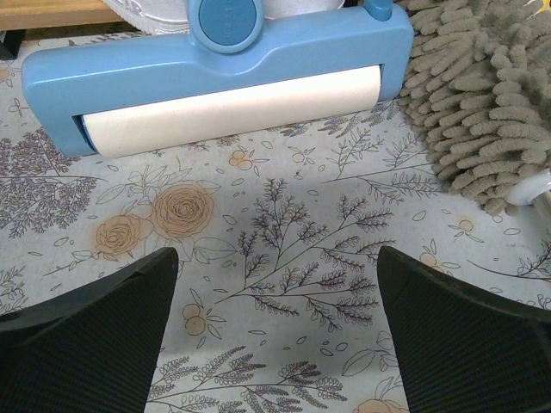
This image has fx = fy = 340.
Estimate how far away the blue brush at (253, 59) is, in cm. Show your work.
Actual size ~ 22.0 cm
Opposite edges: (28, 102), (413, 29)
Size in the image = sqrt((413 - 28)**2 + (102 - 29)**2) = 392 px
Depth = focal length * actual size / size in the image = 340 * 22.0 / 392 = 19.1 cm
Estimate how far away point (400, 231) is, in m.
0.206
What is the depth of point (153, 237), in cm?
20.0
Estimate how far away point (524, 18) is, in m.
0.203
